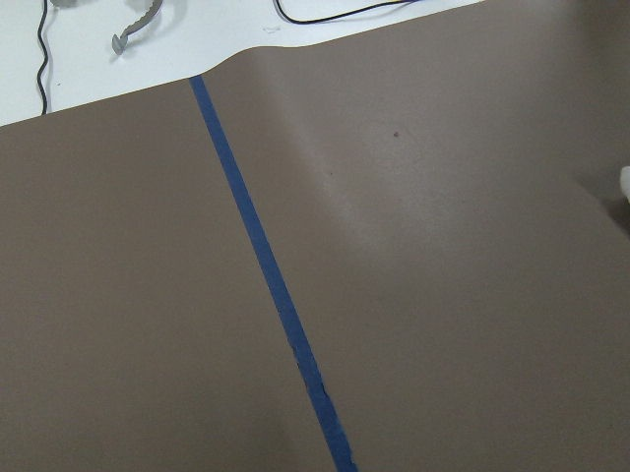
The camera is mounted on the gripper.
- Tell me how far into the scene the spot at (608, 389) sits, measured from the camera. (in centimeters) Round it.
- Roughly 24 cm
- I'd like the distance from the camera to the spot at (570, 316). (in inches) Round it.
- Roughly 10 in
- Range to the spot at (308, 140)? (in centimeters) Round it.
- Roughly 33 cm
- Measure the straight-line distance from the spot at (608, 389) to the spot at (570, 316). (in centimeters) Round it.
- Roughly 4 cm
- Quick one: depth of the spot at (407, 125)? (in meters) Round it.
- Roughly 0.34 m
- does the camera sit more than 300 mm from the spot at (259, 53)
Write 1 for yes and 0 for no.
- 1
